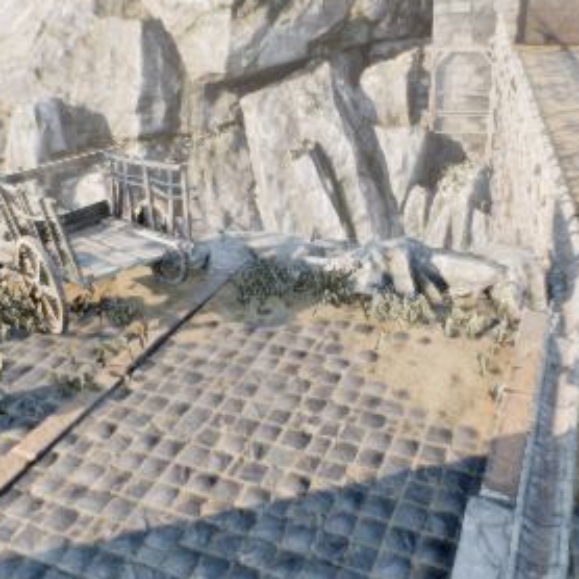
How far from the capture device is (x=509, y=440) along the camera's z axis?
5.84 metres

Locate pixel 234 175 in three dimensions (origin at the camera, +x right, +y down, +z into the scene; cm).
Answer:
(-220, -467, 2691)

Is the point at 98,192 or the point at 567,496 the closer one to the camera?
the point at 567,496

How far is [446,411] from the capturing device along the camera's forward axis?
647 centimetres

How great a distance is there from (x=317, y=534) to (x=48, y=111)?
2503 cm

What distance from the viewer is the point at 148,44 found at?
2734 cm

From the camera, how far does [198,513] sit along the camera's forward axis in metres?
5.55

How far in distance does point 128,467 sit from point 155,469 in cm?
25

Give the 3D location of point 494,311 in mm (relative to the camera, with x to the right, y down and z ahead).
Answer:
(2478, 244, 7961)

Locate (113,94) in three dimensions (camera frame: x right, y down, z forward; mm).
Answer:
(-7264, -8150, 27474)

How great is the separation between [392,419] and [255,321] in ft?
7.68

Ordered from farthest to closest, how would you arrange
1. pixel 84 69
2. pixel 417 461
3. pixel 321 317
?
1. pixel 84 69
2. pixel 321 317
3. pixel 417 461

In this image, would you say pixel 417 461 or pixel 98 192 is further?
pixel 98 192

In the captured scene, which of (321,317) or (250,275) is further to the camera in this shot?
(250,275)

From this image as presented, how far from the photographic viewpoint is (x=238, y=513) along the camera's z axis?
553 centimetres

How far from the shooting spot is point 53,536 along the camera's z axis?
5.45m

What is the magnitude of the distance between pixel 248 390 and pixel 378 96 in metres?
21.7

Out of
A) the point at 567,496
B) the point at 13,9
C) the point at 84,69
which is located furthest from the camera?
the point at 13,9

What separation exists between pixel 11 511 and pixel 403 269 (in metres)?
5.14

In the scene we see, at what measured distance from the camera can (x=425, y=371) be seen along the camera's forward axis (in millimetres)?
7034

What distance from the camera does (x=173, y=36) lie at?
27.6 metres

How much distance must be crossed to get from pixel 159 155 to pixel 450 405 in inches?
881

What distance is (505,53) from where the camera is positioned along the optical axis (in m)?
17.4
